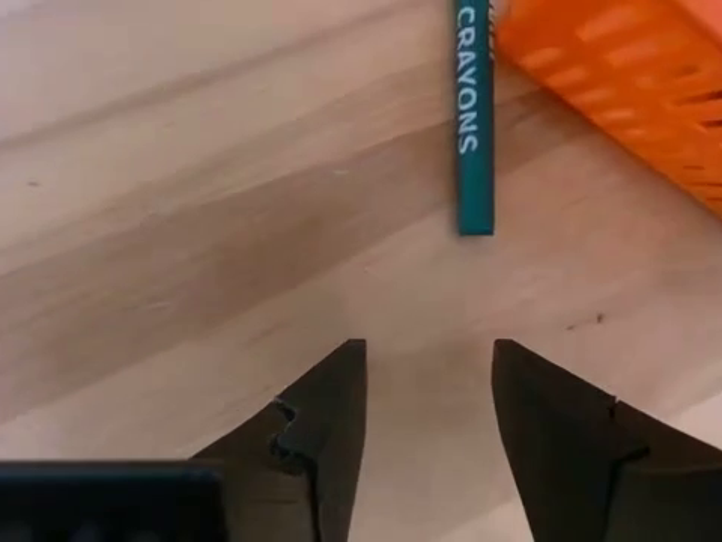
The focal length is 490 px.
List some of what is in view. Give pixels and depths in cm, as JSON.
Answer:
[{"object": "green crayon", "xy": [473, 122], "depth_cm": 11.0}]

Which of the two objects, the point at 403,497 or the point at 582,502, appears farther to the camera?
the point at 403,497

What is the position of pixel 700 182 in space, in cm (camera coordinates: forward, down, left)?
(10.7, -2.0, -7.8)

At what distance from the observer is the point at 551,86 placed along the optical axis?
11.0 centimetres

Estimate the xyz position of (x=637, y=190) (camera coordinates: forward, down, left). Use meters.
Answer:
(0.121, -0.021, -0.071)

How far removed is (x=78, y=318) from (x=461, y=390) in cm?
8.5

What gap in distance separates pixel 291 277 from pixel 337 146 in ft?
0.102

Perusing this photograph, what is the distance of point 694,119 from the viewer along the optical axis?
81 millimetres

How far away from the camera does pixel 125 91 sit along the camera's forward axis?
103 mm

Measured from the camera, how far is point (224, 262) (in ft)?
0.353

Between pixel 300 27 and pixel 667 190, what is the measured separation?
9.9 cm

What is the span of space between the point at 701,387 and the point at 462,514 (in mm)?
73

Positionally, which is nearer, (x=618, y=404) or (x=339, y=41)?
(x=618, y=404)

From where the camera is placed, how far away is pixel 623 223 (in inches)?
4.75

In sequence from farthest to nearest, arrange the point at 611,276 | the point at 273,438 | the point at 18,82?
1. the point at 611,276
2. the point at 18,82
3. the point at 273,438

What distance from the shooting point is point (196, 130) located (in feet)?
0.347

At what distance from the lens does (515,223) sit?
11.7cm

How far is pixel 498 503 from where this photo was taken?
0.391 feet
